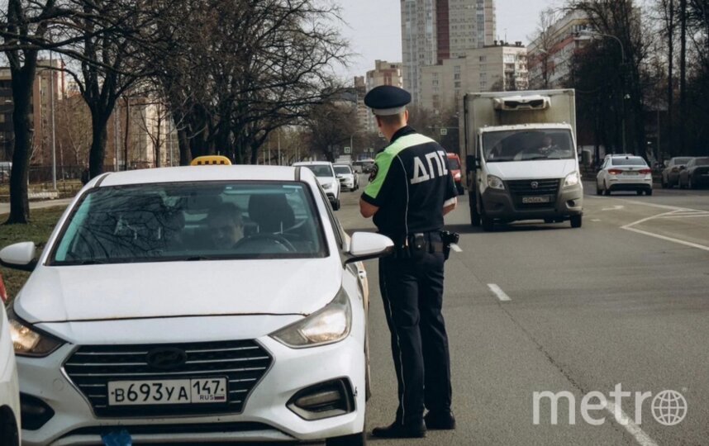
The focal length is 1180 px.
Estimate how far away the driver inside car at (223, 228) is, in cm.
657.0
